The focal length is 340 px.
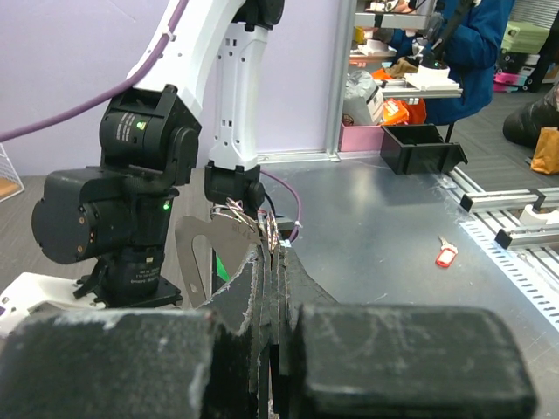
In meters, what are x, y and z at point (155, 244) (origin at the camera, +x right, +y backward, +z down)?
(-0.118, -0.325, 0.032)

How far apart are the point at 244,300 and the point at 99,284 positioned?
0.288 metres

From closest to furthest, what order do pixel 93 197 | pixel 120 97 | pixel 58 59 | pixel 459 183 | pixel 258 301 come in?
pixel 258 301 < pixel 93 197 < pixel 120 97 < pixel 58 59 < pixel 459 183

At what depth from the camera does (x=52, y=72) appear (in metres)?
0.671

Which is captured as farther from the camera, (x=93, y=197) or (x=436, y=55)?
(x=436, y=55)

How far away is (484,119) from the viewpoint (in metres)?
3.396

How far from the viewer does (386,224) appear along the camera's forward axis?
65.4 cm

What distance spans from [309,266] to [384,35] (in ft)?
5.383

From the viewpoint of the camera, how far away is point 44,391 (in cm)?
3.0

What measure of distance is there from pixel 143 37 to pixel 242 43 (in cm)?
34.7

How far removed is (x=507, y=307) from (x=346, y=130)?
525 millimetres

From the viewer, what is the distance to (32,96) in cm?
69.1

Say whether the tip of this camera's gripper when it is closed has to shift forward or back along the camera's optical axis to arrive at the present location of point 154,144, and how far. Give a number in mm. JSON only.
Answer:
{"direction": "forward", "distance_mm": 137}

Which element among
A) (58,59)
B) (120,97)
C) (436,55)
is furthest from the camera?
(436,55)

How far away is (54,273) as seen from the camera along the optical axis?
53.1cm

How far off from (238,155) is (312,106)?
1.297ft

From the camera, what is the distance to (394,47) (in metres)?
1.735

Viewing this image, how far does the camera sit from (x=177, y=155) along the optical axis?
0.973 feet

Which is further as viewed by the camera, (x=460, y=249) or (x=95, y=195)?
(x=460, y=249)

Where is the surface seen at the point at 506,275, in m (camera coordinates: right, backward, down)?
(0.368, -0.553, 0.105)

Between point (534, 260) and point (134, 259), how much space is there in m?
0.632

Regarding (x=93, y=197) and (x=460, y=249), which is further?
(x=460, y=249)

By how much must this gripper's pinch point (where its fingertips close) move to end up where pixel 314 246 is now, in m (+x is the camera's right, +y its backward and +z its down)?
(0.064, -0.451, 0.043)

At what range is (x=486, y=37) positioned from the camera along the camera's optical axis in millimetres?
1144

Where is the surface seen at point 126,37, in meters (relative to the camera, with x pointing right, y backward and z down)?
(-0.299, -0.659, -0.337)

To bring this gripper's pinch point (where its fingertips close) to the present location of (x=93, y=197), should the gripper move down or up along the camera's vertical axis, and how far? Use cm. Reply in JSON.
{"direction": "up", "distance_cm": 2.8}

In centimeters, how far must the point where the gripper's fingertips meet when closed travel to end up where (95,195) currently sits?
17.3
